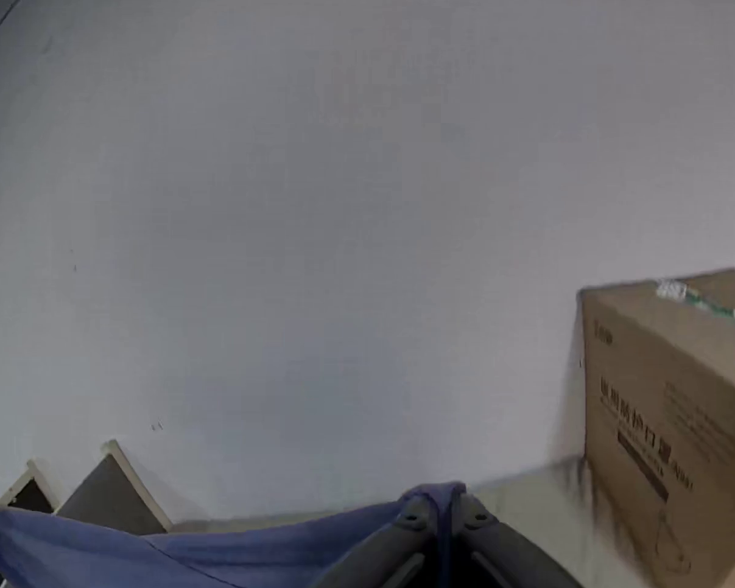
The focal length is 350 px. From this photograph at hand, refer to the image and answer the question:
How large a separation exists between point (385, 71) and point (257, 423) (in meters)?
0.909

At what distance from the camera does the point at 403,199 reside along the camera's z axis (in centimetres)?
72.0

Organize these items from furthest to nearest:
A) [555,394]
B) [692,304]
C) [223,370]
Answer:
[223,370], [555,394], [692,304]

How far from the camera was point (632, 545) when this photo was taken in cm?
44.8

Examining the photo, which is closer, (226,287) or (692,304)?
(692,304)

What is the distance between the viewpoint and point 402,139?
69.0 cm

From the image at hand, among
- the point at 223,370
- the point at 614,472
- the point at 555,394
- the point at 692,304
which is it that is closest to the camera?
the point at 692,304

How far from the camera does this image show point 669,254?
64.7 centimetres

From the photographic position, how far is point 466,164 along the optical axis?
0.684 m

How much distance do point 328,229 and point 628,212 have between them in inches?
27.35

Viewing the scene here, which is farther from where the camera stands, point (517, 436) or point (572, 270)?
point (517, 436)

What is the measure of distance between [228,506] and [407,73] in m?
1.321

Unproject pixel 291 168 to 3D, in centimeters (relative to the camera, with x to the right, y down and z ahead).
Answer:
(-17.2, -27.6, 73.2)

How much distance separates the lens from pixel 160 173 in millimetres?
765

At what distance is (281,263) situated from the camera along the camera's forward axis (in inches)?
30.76

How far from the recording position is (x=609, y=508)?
573mm

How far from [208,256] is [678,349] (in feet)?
3.146

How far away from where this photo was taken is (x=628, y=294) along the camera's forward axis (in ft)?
2.036

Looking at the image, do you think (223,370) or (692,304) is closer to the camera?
(692,304)

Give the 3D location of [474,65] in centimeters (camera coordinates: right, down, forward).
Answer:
(19.5, -50.1, 62.6)

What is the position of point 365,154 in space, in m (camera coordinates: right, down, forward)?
(-0.013, -0.296, 0.706)

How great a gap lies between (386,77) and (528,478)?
1.062 meters

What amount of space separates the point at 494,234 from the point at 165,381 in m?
0.956
